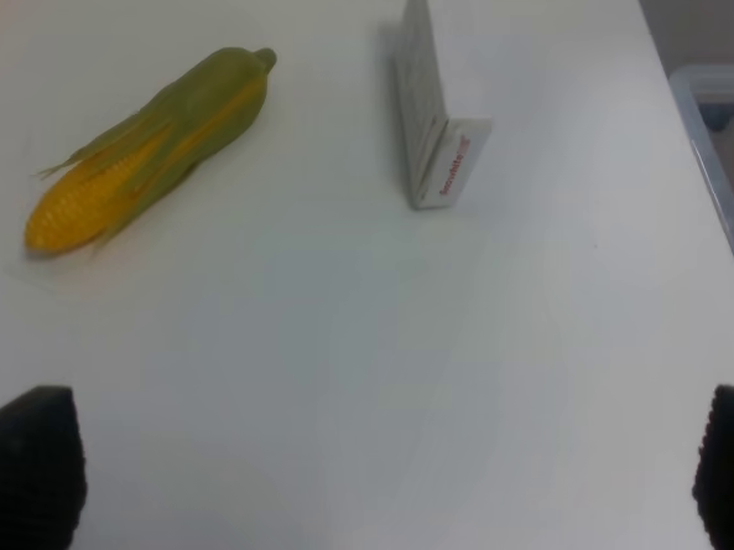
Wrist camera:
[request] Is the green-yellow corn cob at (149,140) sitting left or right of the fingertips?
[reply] left
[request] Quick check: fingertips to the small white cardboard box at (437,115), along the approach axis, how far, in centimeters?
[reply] 33.4 centimeters
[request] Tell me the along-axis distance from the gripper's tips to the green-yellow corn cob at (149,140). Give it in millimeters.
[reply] 340 millimeters
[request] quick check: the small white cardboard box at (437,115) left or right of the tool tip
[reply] right
